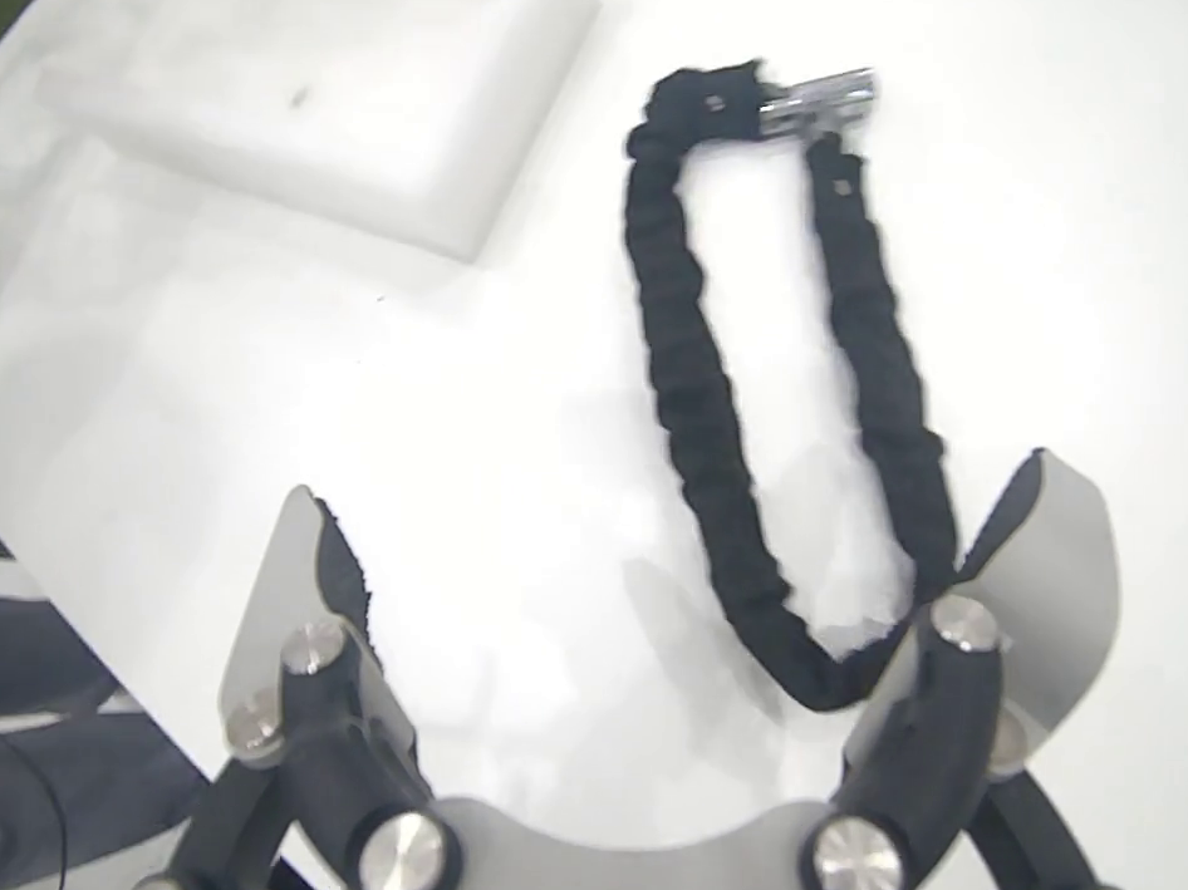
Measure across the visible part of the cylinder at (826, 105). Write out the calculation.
Physical span ≈ 5.2 cm
Edges: (760, 121), (878, 94)
Span in the image = sqrt((878 - 760)^2 + (121 - 94)^2) = 121 px
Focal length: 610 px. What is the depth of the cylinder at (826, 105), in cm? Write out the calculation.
Depth = focal length * physical span / span in the image = 610 * 5.2 / 121 = 26.2 cm
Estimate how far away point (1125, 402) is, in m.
0.228
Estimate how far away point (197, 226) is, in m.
0.307
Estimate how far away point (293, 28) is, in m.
0.304
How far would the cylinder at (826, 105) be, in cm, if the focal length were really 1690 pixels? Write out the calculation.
Depth = focal length * physical span / span in the image = 1690 * 5.2 / 121 = 72.6 cm
